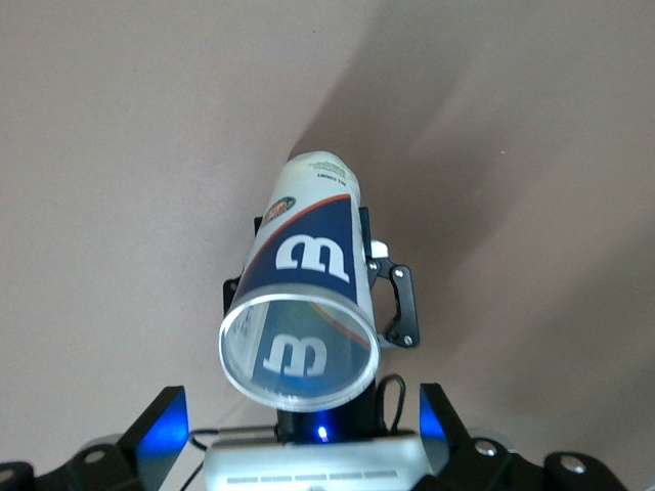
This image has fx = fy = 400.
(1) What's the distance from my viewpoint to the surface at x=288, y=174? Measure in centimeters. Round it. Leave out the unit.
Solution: 31
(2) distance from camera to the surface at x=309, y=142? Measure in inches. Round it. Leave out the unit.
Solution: 13
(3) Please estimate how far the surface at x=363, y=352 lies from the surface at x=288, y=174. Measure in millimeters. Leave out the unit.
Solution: 168
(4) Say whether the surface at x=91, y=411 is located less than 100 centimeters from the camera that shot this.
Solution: yes
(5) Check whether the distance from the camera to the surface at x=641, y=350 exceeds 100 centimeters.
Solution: no
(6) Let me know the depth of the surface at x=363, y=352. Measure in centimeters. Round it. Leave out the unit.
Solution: 19
